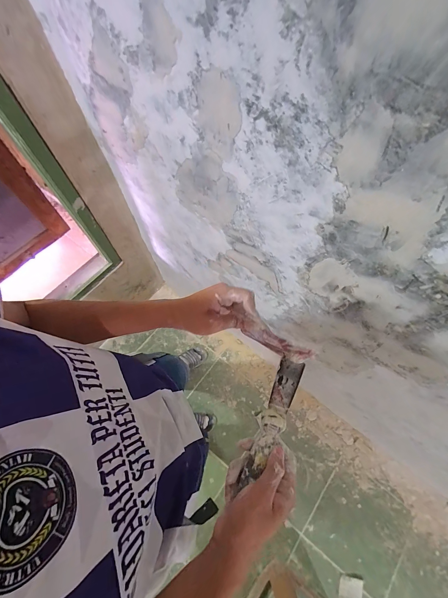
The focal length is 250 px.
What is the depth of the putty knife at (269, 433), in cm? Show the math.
Opposite edges: (285, 357), (241, 489)
True size across the line of sight: about 19.1 cm
Size in the image = sqrt((285 - 241)^2 + (489 - 357)^2) = 139 px
Depth = focal length * true size / size in the image = 250 * 19.1 / 139 = 34.4 cm
